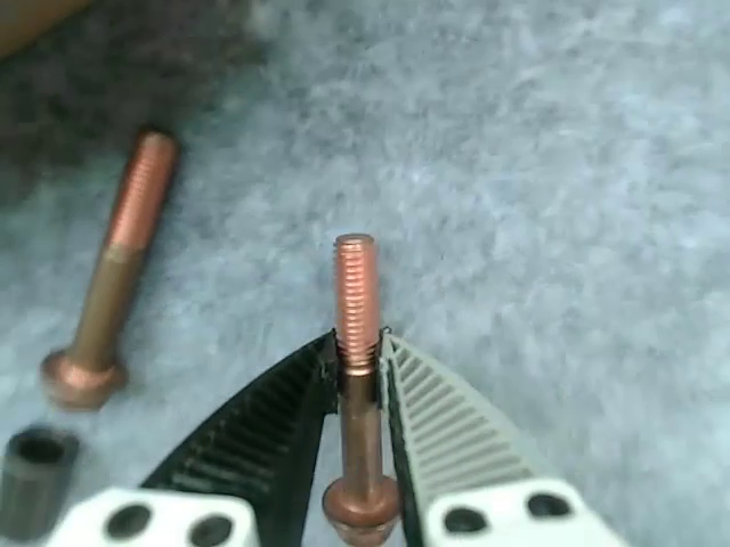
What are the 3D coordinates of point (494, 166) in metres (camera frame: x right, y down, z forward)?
(0.029, -0.024, 0.114)

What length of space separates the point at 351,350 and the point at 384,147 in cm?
4.6

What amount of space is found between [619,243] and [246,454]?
0.09 meters

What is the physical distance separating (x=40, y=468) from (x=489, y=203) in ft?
0.44

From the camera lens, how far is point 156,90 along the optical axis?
11.0 centimetres

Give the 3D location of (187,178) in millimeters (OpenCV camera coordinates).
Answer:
(-40, -22, 118)

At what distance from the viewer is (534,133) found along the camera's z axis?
0.11 meters

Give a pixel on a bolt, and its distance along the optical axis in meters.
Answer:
(354,286), 0.111 meters

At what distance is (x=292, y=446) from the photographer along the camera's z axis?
9.3 cm

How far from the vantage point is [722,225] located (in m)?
0.12

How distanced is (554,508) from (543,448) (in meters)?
0.07

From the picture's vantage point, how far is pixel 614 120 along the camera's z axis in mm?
109

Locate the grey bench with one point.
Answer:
[549,171]

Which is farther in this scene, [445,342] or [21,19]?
[445,342]

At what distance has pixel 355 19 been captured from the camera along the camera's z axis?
0.339 ft

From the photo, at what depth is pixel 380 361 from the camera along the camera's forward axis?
11.6cm

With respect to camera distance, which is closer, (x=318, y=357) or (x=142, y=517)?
(x=142, y=517)

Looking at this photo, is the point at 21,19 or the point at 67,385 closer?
the point at 21,19

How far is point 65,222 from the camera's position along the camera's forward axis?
123 mm

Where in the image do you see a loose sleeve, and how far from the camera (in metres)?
[33, 478], 0.137 metres
